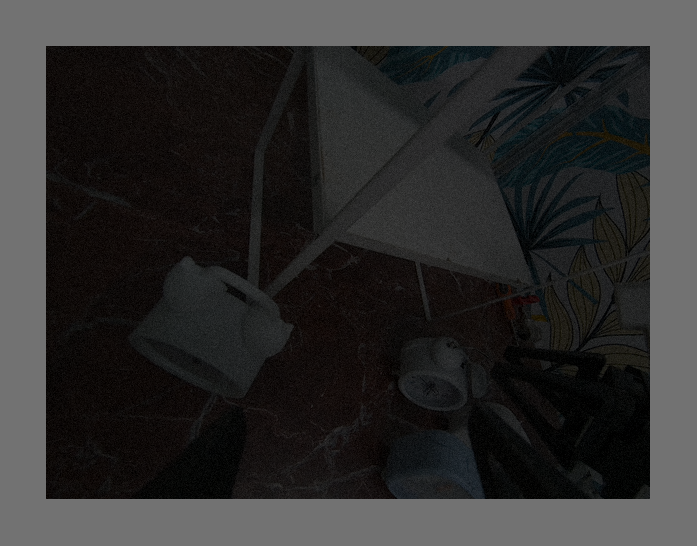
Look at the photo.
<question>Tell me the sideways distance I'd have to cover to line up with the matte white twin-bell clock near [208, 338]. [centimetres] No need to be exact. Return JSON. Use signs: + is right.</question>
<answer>{"right_cm": -9}</answer>
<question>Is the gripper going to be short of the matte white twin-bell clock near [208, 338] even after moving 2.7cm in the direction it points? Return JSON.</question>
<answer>{"value": true}</answer>
